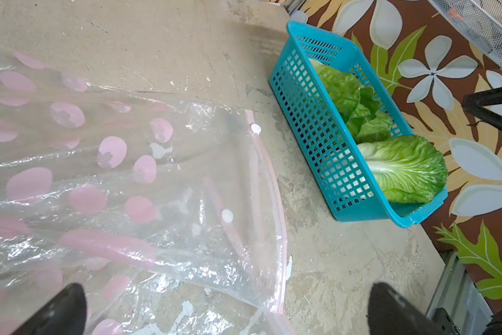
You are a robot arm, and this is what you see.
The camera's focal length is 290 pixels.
Q: The gripper must shift which way to line up with the blue basket at (351,191), left or right?
A: right
Q: How deep is the blue basket at (351,191) relative to the fingertips, in the gripper's pointing direction? Answer in centimeters. A rough figure will do. Digits only.
A: 29
